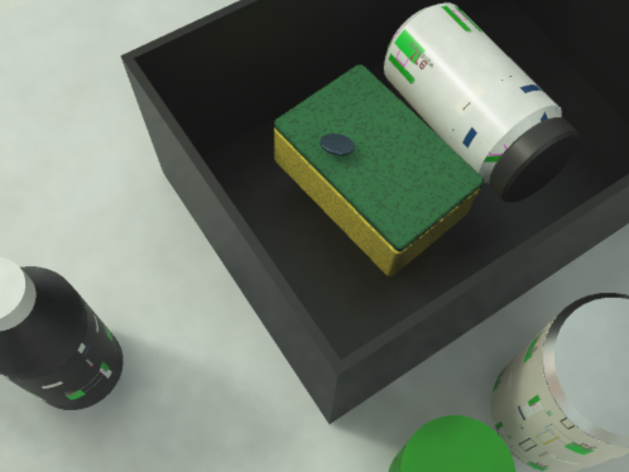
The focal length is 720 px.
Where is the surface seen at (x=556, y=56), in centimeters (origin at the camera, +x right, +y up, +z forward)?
(18.0, 13.4, 53.0)

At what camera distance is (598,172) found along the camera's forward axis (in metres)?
0.49

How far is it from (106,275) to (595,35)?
36.4 centimetres

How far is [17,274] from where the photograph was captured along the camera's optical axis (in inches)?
12.53

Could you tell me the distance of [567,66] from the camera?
0.53m

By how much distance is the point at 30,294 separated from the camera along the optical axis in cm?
32.2

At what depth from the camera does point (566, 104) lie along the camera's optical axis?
513mm

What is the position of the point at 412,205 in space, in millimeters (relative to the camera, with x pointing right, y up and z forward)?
(54, 17, 394)

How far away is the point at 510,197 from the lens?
407 mm

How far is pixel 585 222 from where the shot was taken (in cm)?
36.6

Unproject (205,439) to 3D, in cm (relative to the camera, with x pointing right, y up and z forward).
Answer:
(-6.3, -11.8, 41.5)

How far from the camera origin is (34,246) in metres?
0.46

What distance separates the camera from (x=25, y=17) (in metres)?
0.54
